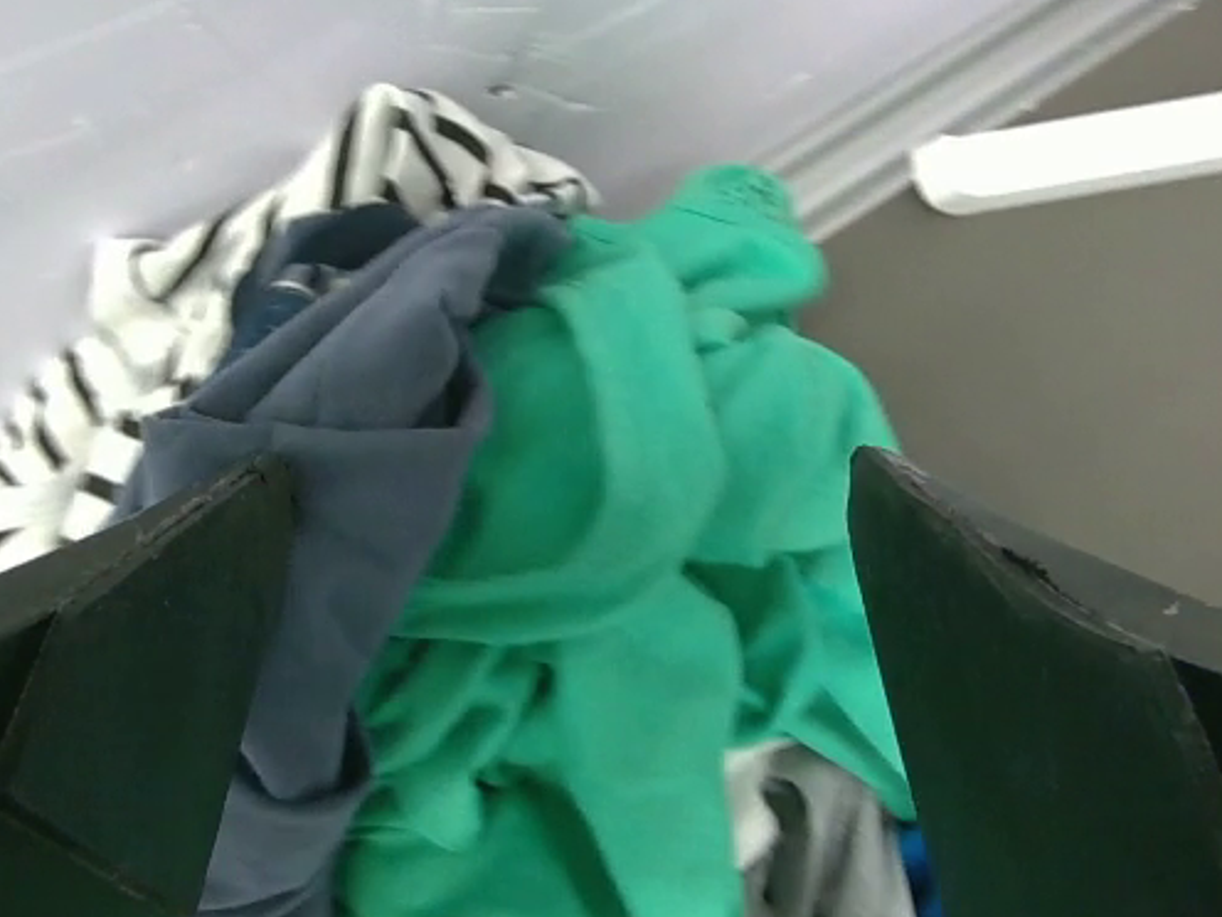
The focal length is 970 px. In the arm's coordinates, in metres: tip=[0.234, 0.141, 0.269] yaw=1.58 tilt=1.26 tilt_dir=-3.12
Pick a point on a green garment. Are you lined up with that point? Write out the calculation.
Green garment: at (636, 605)
Where the gripper would land if it went straight down: (581, 528)
Error right in the image ≈ 0.010 m
Error up in the image ≈ -0.014 m
Image right, in the arm's axes = (cos(yaw), sin(yaw)) = (cos(1.58), sin(1.58)) = (-0.009, 1.000)
Image up, in the arm's axes = (-sin(yaw), cos(yaw)) = (-1.000, -0.009)
Move = error right · image right + error up · image up = 0.010 · (-0.009, 1.000) + (-0.014) · (-1.000, -0.009) = (0.014, 0.010) m
New position = tip + move = (0.234, 0.141) + (0.014, 0.010) = (0.248, 0.151) m
Length of the move = √(0.014² + 0.010²) = 0.017 m
Lined up (within 0.02 m)? 0.017 < 0.02, so yes
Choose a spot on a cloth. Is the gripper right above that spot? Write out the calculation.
Cloth: at (407, 149)
Where the gripper would land if it went straight down: (581, 528)
Error right in the image ≈ -0.053 m
Error up in the image ≈ 0.120 m
Image right, in the arm's axes = (cos(yaw), sin(yaw)) = (cos(1.58), sin(1.58)) = (-0.009, 1.000)
Image up, in the arm's axes = (-sin(yaw), cos(yaw)) = (-1.000, -0.009)
Move = error right · image right + error up · image up = -0.053 · (-0.009, 1.000) + 0.120 · (-1.000, -0.009) = (-0.120, -0.054) m
New position = tip + move = (0.234, 0.141) + (-0.120, -0.054) = (0.114, 0.087) m
Length of the move = √((-0.120)² + (-0.054)²) = 0.132 m
Lined up (within 0.02 m)? 0.132 ≥ 0.02, so no
